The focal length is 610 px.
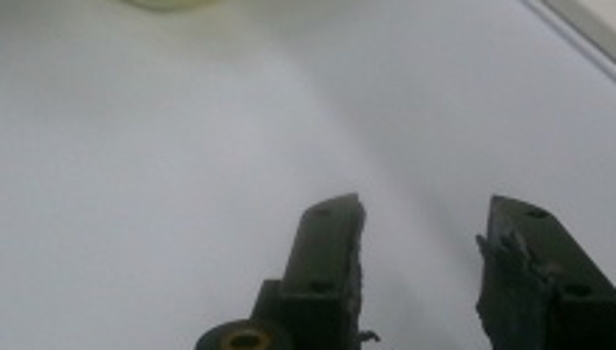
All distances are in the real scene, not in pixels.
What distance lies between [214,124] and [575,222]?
0.362 feet

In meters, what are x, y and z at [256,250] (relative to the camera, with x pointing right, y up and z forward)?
(-0.013, -0.020, 0.164)

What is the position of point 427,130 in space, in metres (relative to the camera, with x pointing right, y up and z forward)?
(0.037, 0.014, 0.186)

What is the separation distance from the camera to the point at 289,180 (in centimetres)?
17.7

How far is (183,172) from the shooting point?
7.11 inches

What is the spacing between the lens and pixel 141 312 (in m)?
0.155

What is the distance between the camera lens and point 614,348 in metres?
0.069

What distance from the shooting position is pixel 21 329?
0.154m

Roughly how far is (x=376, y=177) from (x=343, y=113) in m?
0.027

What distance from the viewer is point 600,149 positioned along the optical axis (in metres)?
0.178

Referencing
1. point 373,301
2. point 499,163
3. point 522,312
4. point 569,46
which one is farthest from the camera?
point 569,46

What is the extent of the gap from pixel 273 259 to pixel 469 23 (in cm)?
11.2

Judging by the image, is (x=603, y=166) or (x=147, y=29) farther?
(x=147, y=29)

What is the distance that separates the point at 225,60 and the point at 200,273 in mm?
79

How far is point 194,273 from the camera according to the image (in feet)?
0.528

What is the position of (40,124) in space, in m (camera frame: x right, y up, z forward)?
(-0.081, 0.015, 0.194)

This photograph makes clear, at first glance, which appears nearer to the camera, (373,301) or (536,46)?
(373,301)

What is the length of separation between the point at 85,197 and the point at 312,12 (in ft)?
0.329

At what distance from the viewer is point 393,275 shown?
15.7 centimetres

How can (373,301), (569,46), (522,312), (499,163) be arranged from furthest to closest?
(569,46) > (499,163) > (373,301) > (522,312)

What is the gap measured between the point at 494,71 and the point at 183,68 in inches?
4.02

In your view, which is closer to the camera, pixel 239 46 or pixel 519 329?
pixel 519 329

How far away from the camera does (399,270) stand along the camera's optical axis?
15.8 centimetres
